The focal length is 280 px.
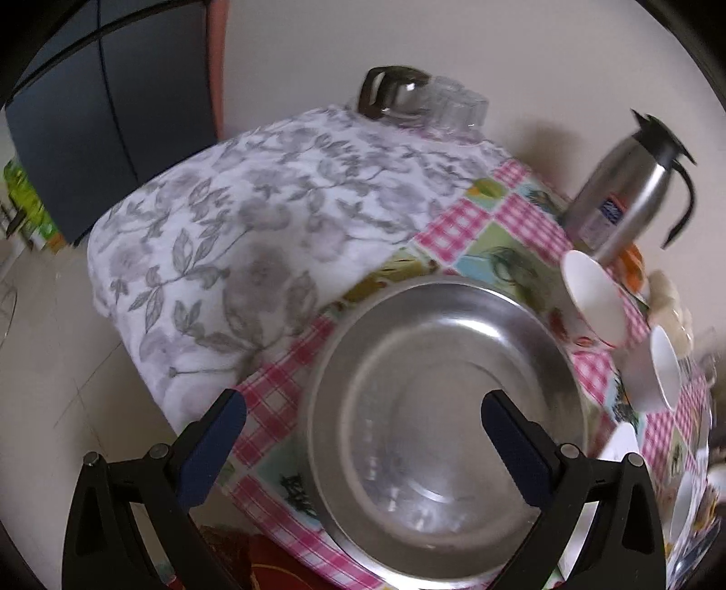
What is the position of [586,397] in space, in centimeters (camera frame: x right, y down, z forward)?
(23.7, 9.1, 21.3)

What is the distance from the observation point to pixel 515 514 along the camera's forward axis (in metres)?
0.151

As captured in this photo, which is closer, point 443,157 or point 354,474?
point 354,474

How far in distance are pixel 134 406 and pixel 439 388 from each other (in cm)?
91.5

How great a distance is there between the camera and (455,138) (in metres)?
0.396

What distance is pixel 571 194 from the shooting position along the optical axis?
423 mm

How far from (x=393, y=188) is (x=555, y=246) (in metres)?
0.241

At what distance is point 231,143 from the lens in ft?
1.100

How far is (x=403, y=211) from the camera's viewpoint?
293mm

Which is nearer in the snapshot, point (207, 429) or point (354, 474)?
point (207, 429)

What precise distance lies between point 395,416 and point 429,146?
411 mm

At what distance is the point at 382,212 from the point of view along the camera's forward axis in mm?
287

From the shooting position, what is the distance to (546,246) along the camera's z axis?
1.021 feet

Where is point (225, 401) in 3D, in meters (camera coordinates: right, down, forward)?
(-0.049, 0.032, 0.089)

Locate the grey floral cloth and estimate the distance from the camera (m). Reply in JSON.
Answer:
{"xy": [254, 236], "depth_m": 0.248}

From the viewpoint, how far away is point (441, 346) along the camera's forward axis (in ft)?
0.715

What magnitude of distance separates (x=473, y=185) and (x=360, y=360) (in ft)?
1.012

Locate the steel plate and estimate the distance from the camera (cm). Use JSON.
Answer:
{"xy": [445, 409], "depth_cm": 19.4}

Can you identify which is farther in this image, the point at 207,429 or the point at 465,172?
the point at 465,172
